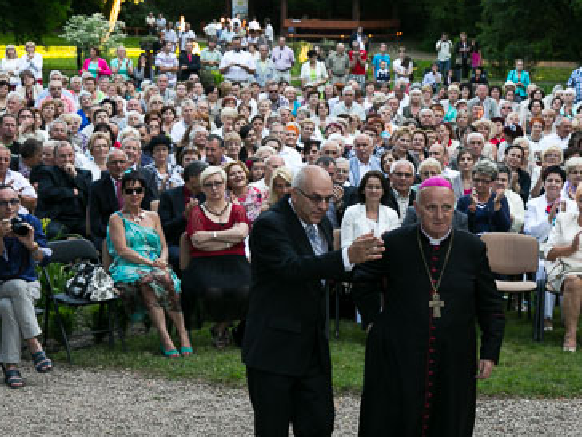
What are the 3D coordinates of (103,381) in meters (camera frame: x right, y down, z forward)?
(-1.40, 1.22, 8.70)

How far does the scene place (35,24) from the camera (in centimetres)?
3728

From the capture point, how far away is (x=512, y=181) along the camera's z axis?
1206cm

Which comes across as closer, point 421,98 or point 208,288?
point 208,288

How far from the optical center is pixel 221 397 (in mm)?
8296

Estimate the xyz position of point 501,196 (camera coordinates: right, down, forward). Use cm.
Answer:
(200, -21, 1086)

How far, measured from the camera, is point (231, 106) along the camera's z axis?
17.0m

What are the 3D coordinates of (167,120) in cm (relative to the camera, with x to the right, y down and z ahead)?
(-162, -128, 1527)

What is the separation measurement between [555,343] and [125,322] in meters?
3.78

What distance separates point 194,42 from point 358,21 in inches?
873

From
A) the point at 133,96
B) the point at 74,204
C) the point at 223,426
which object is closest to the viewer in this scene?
the point at 223,426

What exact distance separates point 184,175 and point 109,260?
123cm

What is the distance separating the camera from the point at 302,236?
5.83 meters

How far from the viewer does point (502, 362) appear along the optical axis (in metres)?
9.27

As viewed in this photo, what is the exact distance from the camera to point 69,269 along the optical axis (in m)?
10.3

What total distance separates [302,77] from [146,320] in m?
14.8

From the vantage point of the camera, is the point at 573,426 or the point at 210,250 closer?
the point at 573,426

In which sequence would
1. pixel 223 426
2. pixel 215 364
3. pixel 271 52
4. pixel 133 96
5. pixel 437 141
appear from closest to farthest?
pixel 223 426 < pixel 215 364 < pixel 437 141 < pixel 133 96 < pixel 271 52

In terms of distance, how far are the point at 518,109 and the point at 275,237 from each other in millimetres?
14159

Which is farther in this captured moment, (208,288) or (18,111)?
(18,111)

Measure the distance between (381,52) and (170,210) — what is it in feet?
71.2

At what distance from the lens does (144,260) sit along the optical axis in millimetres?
9504

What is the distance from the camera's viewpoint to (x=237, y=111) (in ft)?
51.5
